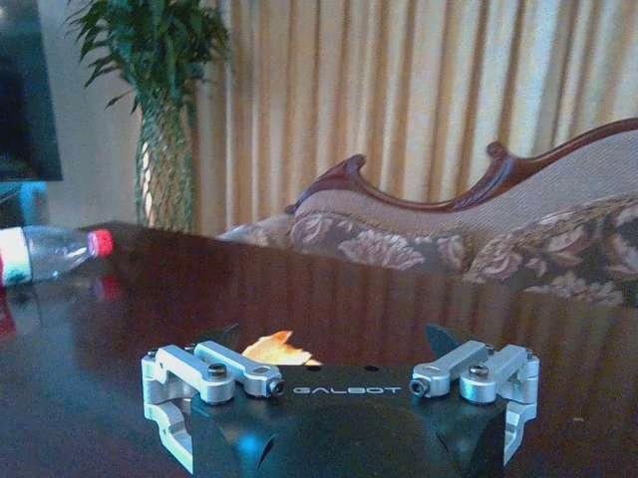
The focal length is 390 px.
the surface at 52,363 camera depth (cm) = 30
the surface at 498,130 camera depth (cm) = 190
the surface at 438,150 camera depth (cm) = 207
